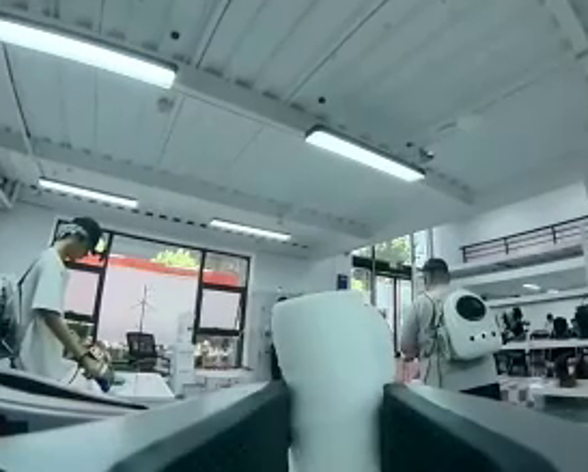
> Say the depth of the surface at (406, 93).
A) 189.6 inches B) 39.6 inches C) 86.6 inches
C)
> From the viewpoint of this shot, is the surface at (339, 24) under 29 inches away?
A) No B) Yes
A)
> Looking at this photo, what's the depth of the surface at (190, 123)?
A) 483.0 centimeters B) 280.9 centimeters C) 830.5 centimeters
B)
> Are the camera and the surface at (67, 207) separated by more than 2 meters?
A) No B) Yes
B)
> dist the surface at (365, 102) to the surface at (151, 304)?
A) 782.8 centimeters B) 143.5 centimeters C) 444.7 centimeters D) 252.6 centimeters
C)
